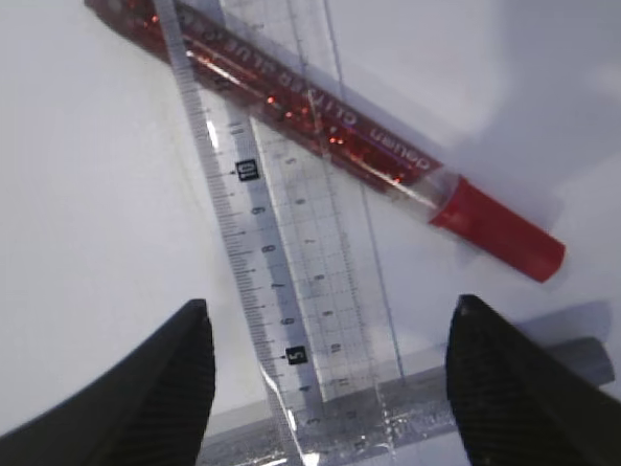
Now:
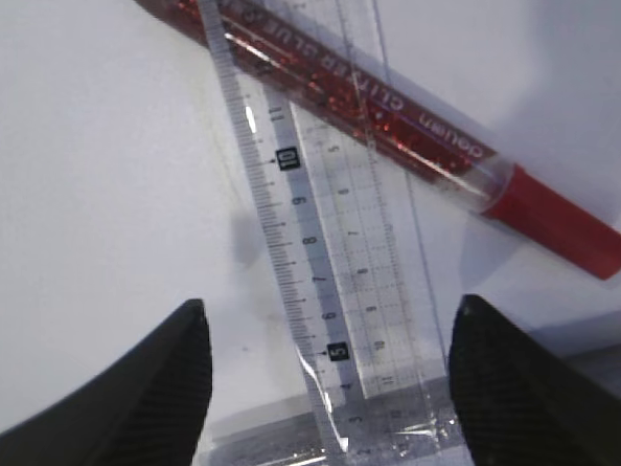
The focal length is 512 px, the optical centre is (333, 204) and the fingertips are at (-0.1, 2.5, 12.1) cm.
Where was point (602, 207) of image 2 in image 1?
[540, 216]
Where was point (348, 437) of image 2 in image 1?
[307, 438]
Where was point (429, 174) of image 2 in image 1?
[380, 184]
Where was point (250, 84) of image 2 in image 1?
[211, 99]
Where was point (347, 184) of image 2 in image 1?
[304, 195]
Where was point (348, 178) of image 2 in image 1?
[305, 189]
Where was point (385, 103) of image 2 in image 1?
[339, 118]
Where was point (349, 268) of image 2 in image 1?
[306, 274]
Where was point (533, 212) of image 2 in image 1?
[476, 219]
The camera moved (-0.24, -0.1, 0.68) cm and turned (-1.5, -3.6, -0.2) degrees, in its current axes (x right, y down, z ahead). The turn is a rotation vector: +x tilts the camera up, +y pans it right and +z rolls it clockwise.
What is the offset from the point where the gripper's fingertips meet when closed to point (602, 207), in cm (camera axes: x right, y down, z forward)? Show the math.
Same point in image 1: (540, 216)
Lens distortion: small
Without the rotation = (540, 216) rotated by (1.5, 3.6, 0.2) degrees = (578, 204)
Disparity in x = 578 - 602 = -24 px
Pixels from centre = 578 - 333 = 245 px
Depth = (focal length * move right - pixels from centre * move ahead) / disparity = (512 * (-0.24) - 245 * 0.68) / (-24) = (-122.88 - 166.6) / (-24) = -289.48 / (-24) = 12.1 cm
Right of the camera = (x - centre x) * depth / focal length = (602 - 333) * 12.1 / 512 = 6.4 cm
Down from the camera = (y - centre y) * depth / focal length = (207 - 204) * 12.1 / 512 = 0.1 cm
Offset = (right, down, depth) - fingertips = (6.4, 0.1, 12.1) - (-0.1, 2.5, 12.1) = (6.5, -2.4, 0.0) cm
Between the fingers? no
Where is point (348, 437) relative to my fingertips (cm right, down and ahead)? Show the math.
Same point in image 1: (307, 438)
Lens distortion: small
Without the rotation = (307, 438) rotated by (1.5, 3.6, 0.2) degrees = (339, 422)
Disparity in y = 422 - 437 = -15 px
Pixels from centre = 422 - 204 = 218 px
Depth = (focal length * move down - pixels from centre * move ahead) / disparity = (512 * (-0.1) - 218 * 0.68) / (-15) = (-51.2 - 148.24) / (-15) = -199.44 / (-15) = 13.3 cm
Right of the camera = (x - centre x) * depth / focal length = (348 - 333) * 13.3 / 512 = 0.4 cm
Down from the camera = (y - centre y) * depth / focal length = (437 - 204) * 13.3 / 512 = 6.1 cm
Offset = (right, down, depth) - fingertips = (0.4, 6.1, 13.3) - (-0.1, 2.5, 12.1) = (0.5, 3.6, 1.2) cm
Between the fingers? no
